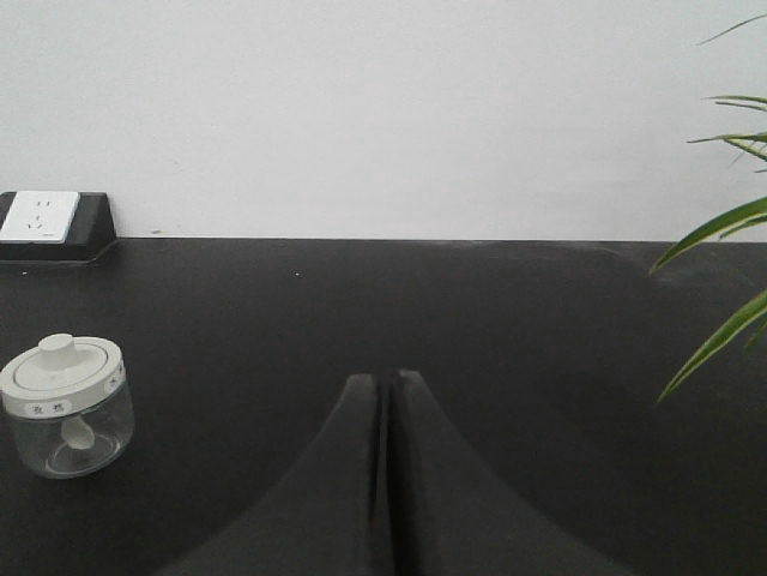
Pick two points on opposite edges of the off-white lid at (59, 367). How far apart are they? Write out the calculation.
Real size ≈ 5.9 cm
Edge pixels: (51, 336), (71, 412)
Size in the image = sqrt((71 - 51)^2 + (412 - 336)^2) = 79 px
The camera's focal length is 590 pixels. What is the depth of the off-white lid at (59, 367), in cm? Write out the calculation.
Distance = focal length * real size / size in the image = 590 * 5.9 / 79 = 44.1 cm
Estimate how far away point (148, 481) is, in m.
0.44
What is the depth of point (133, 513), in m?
0.41
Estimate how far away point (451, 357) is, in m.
0.60
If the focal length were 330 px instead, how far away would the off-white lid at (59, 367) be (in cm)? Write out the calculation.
Distance = focal length * real size / size in the image = 330 * 5.9 / 79 = 24.6 cm
